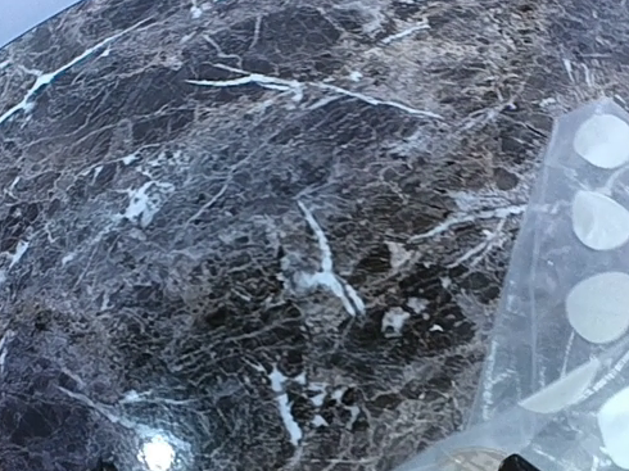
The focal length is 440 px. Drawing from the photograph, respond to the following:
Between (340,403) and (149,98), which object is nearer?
(340,403)

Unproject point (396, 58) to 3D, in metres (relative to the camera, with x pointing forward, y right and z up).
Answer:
(0.285, 0.057, 0.123)

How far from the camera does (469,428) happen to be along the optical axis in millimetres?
197

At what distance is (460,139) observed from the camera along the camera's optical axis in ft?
0.853

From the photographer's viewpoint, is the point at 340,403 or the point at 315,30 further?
the point at 315,30

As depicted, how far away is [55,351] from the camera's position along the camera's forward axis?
216mm

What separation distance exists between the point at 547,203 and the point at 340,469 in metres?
0.190

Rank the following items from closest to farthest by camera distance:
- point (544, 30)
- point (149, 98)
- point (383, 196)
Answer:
1. point (383, 196)
2. point (149, 98)
3. point (544, 30)

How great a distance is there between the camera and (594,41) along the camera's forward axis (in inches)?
11.75

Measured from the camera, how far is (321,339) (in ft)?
0.714

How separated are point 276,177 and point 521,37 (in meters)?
0.225

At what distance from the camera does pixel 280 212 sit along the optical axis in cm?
24.4

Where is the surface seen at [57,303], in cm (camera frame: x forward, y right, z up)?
(22.7, -15.2, -3.9)

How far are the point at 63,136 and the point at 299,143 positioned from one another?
168mm

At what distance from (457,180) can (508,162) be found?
0.128 feet

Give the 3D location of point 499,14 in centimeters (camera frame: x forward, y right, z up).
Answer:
(30.6, 15.0, 18.0)

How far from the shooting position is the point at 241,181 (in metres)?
0.251

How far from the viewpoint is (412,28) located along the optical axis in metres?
0.297

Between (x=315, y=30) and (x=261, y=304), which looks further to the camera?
(x=315, y=30)

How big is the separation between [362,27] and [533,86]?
5.12 inches

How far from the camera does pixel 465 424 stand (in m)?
0.199

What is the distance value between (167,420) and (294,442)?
2.61 inches

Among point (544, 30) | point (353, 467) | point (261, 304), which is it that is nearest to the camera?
point (353, 467)
